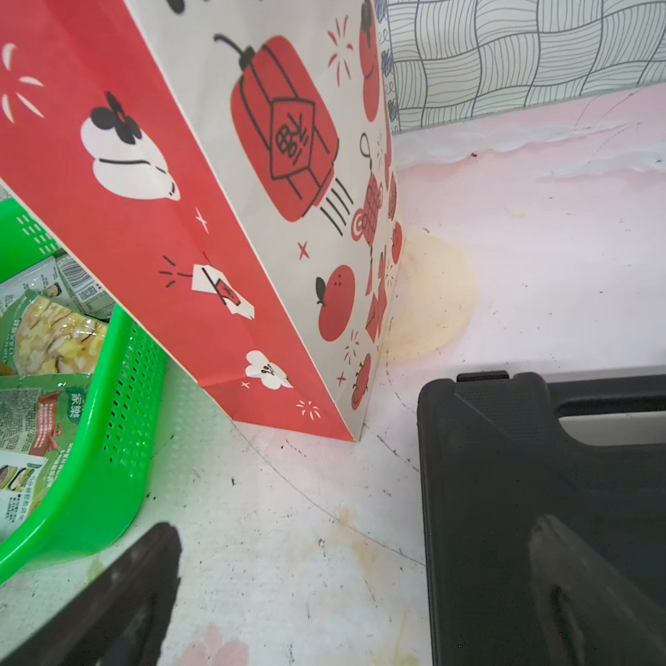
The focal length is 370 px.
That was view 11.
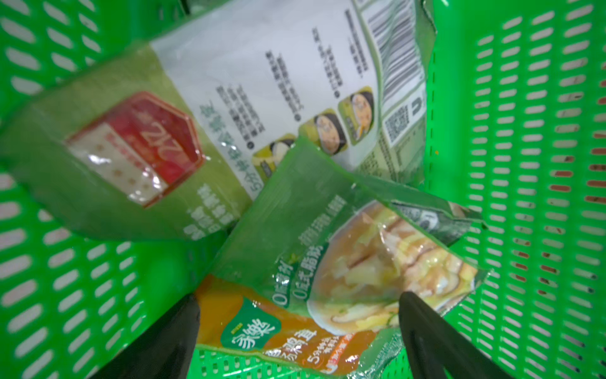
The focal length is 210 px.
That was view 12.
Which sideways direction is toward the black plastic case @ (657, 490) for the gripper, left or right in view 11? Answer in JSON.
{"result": "right"}
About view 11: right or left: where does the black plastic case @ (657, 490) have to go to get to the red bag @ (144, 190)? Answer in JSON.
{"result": "left"}
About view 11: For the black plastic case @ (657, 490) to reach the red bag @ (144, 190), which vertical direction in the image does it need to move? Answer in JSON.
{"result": "up"}
